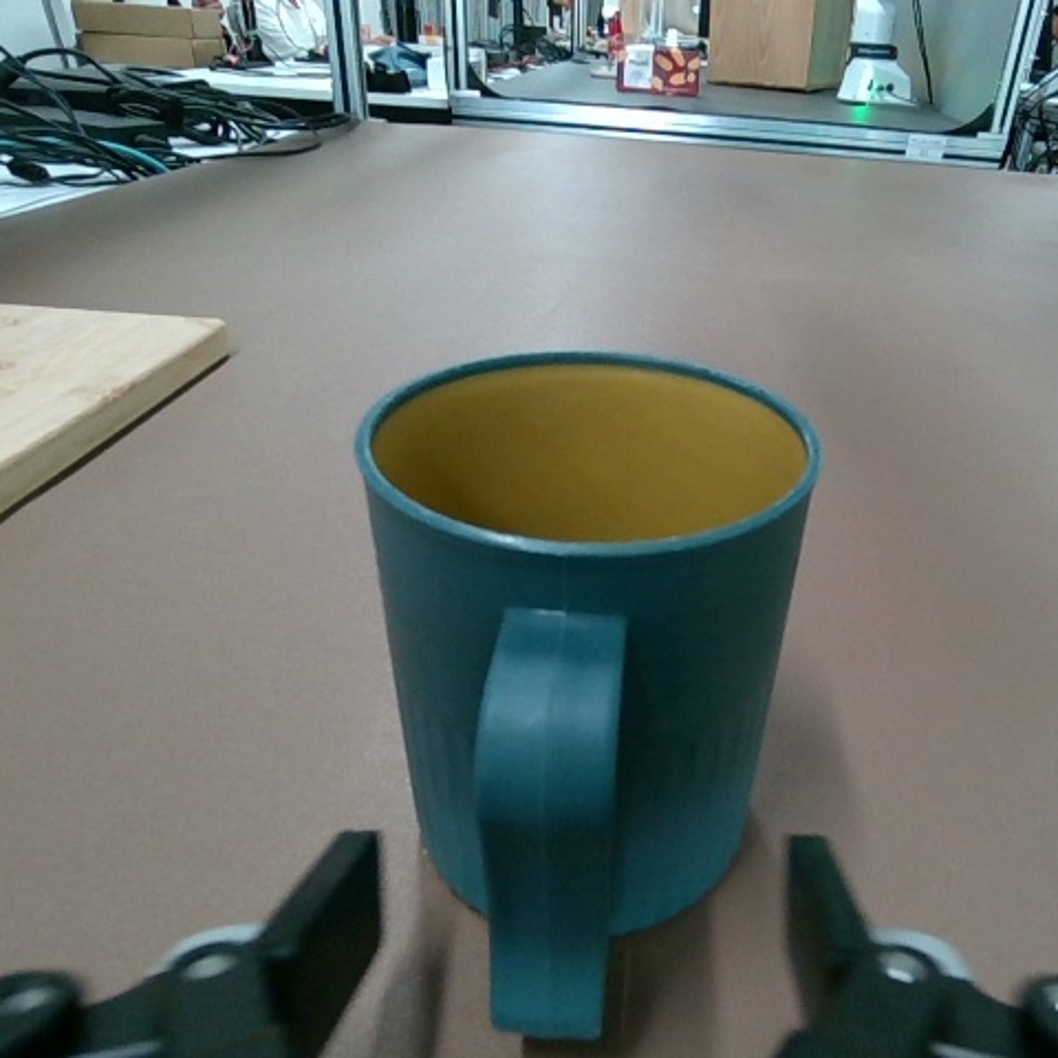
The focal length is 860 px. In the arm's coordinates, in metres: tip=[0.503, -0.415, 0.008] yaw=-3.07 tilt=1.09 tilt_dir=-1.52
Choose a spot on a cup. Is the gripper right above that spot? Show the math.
Cup: at (591, 640)
Going straight down, the gripper lands at: (585, 861)
Error right in the image ≈ 0.001 m
Error up in the image ≈ -0.011 m, after correcting for the viewing angle (in raw pixels, the point is above the landing spot)
Image right, in the arm's axes = (cos(yaw), sin(yaw)) = (cos(-3.07), sin(-3.07)) = (-0.997, -0.072)
Image up, in the arm's axes = (-sin(yaw), cos(yaw)) = (0.072, -0.997)
Move = error right * image right + error up * image up = 0.001 * (-0.997, -0.072) + (-0.011) * (0.072, -0.997) = (-0.002, 0.011) m
Goal = tip + move = (0.503, -0.415) + (-0.002, 0.011) = (0.501, -0.404) m
Distance to move = sqrt((-0.002)^2 + 0.011^2) = 0.011 m
Lined up (within 0.02 m)? 0.011 < 0.02, so yes
